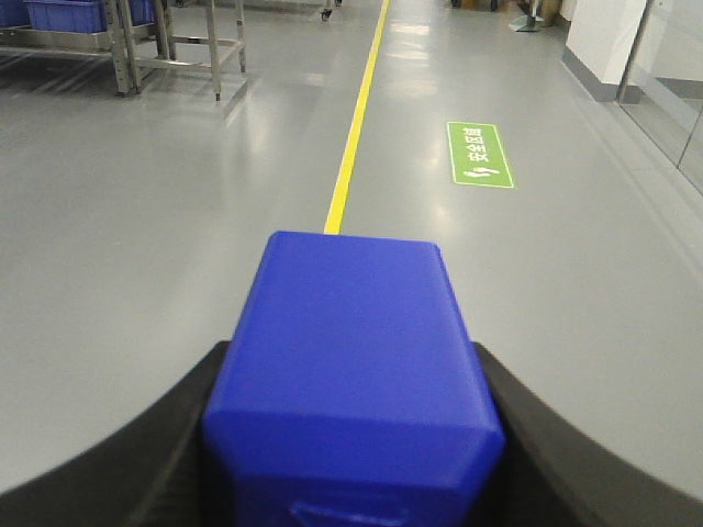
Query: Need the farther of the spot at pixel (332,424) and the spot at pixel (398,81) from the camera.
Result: spot at pixel (398,81)
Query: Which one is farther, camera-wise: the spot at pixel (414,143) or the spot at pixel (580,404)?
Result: spot at pixel (414,143)
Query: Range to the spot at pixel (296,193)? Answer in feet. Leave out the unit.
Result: 7.3
